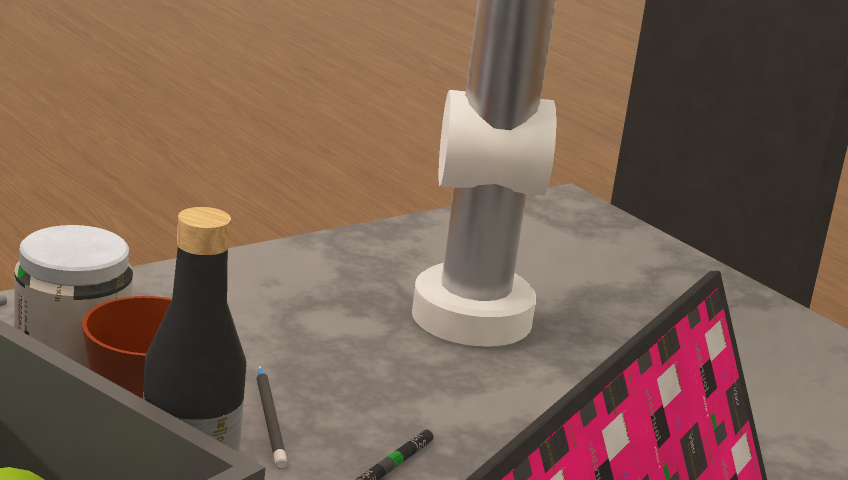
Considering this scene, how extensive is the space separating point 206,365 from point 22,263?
0.276 metres

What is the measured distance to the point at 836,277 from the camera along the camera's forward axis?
10.909ft

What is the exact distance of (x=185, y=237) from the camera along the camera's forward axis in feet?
2.883

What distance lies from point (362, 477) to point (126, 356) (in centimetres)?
18.0

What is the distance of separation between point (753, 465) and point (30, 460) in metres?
0.463

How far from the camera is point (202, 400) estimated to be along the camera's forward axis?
2.958 ft

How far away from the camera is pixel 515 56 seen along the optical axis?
1.196 m

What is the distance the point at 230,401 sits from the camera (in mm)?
914

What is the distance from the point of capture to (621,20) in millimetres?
5102

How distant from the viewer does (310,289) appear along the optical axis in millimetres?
1348

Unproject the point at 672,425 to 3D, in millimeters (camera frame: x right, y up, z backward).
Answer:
(147, -109, -915)

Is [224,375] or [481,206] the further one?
[481,206]

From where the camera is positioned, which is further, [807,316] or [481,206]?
[807,316]

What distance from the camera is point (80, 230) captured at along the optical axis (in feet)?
3.789

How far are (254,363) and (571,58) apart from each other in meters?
3.520

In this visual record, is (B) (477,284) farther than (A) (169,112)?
No

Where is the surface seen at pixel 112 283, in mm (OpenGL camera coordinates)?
(-224, -31, -1117)

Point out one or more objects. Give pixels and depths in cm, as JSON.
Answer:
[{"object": "bottle", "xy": [199, 335], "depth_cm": 89.5}]
